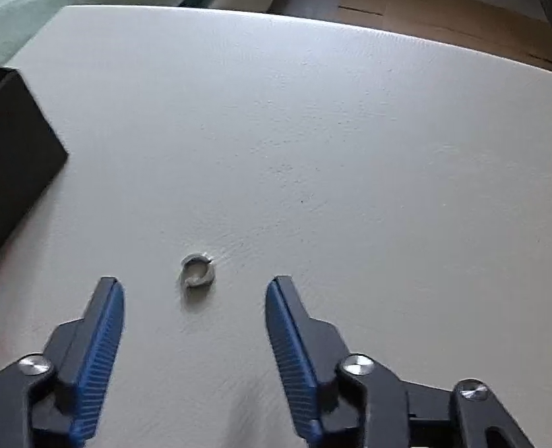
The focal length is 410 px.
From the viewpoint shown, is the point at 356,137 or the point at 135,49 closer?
the point at 356,137

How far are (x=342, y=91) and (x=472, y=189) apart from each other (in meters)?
0.079

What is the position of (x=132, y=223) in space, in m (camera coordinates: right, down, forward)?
(-0.059, 0.000, 0.160)

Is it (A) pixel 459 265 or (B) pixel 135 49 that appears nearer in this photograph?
(A) pixel 459 265

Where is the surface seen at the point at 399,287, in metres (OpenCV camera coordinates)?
(0.046, 0.023, 0.144)

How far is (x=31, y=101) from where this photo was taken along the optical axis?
0.469 feet

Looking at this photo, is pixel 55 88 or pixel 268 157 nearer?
pixel 268 157

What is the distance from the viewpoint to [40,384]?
0.216 feet

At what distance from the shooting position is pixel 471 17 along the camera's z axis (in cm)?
95.6

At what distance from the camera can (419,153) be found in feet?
0.568

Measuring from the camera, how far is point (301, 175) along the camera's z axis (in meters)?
0.170

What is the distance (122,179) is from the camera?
0.562 feet

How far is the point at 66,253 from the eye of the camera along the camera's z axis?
0.153 metres

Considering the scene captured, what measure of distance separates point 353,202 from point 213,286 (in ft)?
0.211

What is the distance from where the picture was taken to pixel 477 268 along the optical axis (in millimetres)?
146

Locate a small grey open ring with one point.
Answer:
(197, 273)

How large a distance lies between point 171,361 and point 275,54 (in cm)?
16.5

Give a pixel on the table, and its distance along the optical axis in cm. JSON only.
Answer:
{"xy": [384, 161], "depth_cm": 17.2}

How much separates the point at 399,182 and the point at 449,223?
0.027 metres
